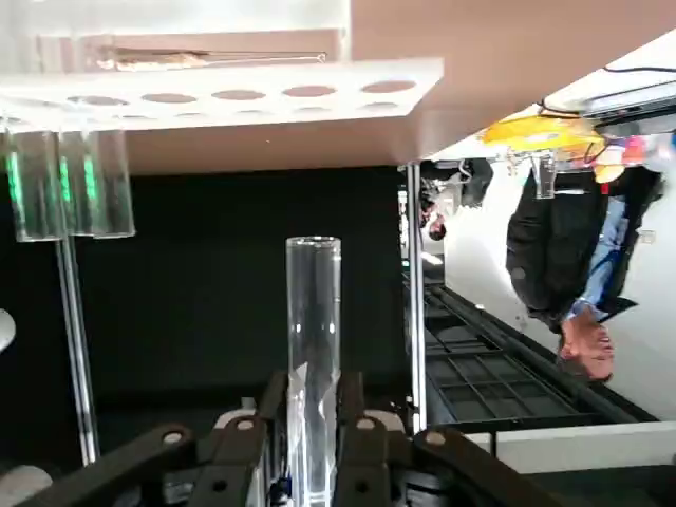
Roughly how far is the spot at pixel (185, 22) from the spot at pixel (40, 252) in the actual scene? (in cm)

About 142.2 centimeters.

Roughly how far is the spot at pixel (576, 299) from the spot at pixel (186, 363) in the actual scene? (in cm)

About 132.3 centimeters.

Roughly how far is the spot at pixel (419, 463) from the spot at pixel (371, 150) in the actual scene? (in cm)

About 96.9 centimeters.

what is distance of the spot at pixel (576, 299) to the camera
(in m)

Close to 1.339 meters.

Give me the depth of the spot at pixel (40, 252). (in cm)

Depth: 128.5 centimeters.

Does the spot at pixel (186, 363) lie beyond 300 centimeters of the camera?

Nope

